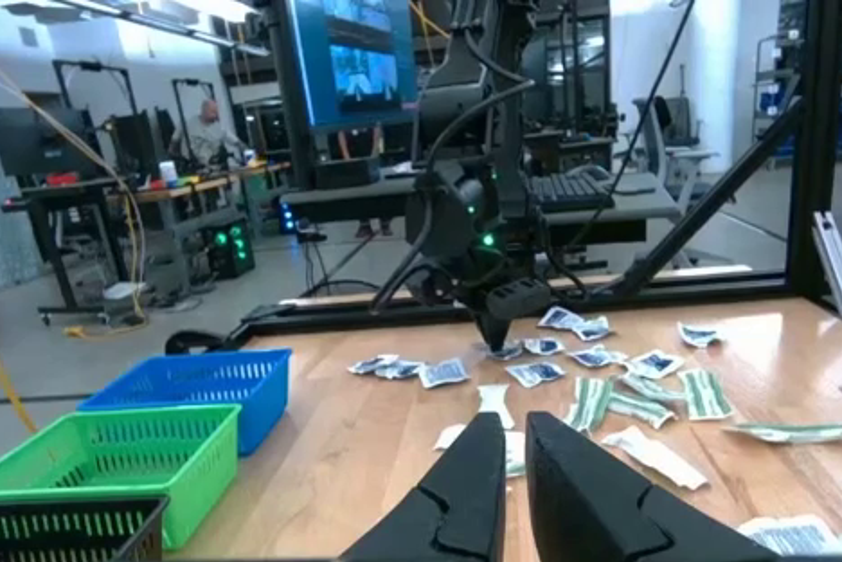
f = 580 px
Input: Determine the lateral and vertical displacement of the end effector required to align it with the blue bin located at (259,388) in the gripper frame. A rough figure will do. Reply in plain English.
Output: To center the blue bin located at (259,388) on the tool axis, the gripper moves 174 mm left and 155 mm down.
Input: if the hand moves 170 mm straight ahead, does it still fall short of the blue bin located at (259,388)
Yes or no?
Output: yes
